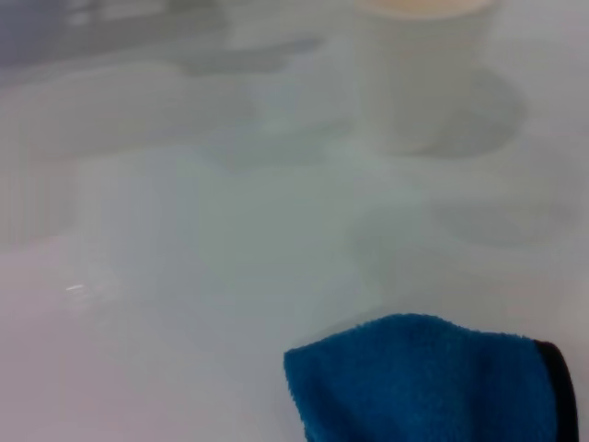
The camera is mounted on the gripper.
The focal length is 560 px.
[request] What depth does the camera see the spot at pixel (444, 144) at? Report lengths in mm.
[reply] ~293 millimetres
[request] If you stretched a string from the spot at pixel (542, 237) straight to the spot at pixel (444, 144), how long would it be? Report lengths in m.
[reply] ~0.070 metres
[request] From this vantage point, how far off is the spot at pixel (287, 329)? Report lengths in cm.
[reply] ~23.4 centimetres
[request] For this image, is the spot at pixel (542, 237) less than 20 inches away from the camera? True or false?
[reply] true
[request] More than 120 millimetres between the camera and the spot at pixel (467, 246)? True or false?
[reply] true
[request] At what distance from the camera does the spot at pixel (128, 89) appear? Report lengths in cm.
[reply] ~33.0 centimetres
